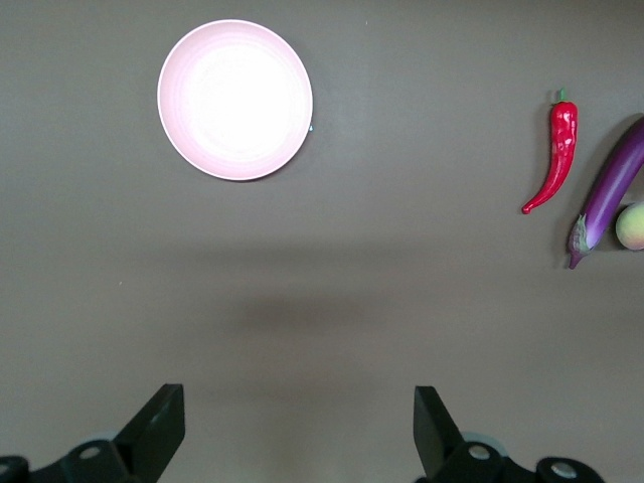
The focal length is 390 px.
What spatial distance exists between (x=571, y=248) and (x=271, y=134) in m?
0.467

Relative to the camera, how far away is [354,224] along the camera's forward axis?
0.562 meters

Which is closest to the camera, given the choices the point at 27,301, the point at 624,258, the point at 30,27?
the point at 30,27

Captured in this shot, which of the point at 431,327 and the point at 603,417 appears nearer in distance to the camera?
the point at 431,327

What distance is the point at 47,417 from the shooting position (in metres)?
0.592

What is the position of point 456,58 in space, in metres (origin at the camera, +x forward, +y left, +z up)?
(0.526, -0.178, 0.254)

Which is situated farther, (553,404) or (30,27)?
(553,404)

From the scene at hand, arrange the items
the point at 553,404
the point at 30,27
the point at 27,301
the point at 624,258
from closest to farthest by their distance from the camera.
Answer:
the point at 30,27 → the point at 27,301 → the point at 624,258 → the point at 553,404

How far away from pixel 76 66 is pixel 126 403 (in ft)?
1.586

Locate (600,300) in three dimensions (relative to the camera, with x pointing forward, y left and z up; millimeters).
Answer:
(608, -433, -86)

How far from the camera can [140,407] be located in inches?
23.51

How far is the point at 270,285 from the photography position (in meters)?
0.572

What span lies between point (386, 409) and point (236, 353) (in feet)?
0.834

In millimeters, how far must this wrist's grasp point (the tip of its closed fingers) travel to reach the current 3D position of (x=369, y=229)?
416

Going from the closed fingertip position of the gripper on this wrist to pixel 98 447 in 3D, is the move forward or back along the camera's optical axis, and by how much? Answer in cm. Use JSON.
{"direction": "back", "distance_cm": 5.9}

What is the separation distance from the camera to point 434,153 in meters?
0.549

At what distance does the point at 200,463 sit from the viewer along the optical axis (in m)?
0.622

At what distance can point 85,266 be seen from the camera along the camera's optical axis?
0.551 metres

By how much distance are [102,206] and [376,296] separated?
0.410 m

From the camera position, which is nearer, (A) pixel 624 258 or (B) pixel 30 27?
(B) pixel 30 27

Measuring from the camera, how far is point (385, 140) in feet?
1.778

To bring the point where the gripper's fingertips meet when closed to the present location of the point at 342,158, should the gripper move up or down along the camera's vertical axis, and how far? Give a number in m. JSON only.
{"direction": "up", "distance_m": 0.184}

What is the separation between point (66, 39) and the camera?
1.624 ft

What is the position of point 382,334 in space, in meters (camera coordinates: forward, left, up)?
(0.597, -0.088, -0.136)

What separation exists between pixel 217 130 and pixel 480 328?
48.5cm

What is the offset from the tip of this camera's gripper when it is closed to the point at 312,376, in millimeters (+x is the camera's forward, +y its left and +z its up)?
(440, 9, -141)

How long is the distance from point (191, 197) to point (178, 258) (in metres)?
0.089
